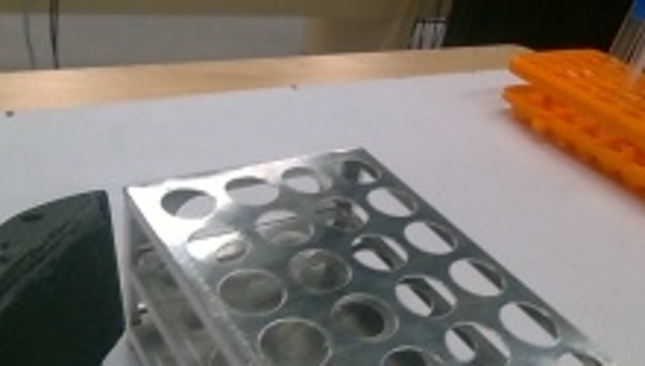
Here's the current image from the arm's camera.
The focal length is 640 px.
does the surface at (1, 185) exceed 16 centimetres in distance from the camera Yep
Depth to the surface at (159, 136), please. 39.8 centimetres
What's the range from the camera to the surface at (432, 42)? 199.8 centimetres
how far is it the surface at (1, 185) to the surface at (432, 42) 180.1 centimetres
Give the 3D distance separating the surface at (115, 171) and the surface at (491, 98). 33.5 centimetres
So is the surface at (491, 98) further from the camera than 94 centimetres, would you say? Nope
